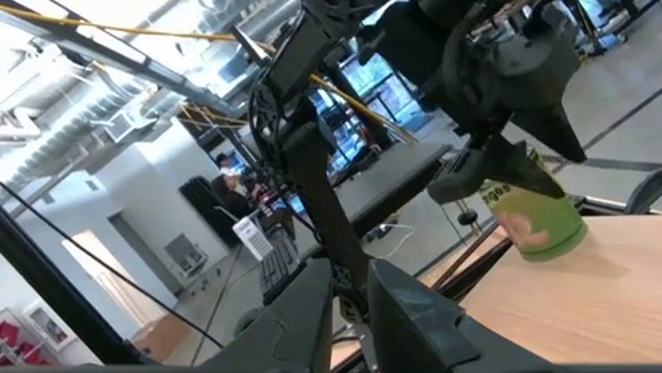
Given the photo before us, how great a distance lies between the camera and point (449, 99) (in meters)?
0.36

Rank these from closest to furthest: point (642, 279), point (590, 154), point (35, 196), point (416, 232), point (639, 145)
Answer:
point (642, 279) → point (639, 145) → point (590, 154) → point (416, 232) → point (35, 196)

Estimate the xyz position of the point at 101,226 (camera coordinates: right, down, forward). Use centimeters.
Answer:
(-261.2, 44.9, 478.0)

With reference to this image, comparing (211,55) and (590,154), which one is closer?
(590,154)

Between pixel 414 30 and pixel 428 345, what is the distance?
31.5 centimetres

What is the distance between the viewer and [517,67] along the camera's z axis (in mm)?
319

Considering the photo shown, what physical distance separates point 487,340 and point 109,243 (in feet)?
17.74

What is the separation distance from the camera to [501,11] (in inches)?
12.44

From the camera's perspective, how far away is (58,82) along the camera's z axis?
403.5cm

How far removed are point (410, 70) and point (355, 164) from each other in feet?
3.64

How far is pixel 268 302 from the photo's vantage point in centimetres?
113.1

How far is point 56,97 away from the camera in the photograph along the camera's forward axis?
409.3 cm

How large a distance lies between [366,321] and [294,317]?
0.66m

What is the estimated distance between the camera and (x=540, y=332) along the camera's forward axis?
0.35 meters

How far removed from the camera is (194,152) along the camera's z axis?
5062 millimetres

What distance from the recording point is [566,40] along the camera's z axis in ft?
1.05

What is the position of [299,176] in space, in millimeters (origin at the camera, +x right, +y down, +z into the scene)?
(-42, -13, 570)

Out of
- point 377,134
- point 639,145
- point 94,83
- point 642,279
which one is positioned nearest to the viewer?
point 642,279

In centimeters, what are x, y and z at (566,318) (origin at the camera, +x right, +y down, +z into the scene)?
(18.6, 10.5, 34.6)

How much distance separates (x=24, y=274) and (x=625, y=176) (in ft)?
8.73

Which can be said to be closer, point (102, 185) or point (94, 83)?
point (94, 83)

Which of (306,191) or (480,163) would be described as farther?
(306,191)

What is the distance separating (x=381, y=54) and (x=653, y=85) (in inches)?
136.20
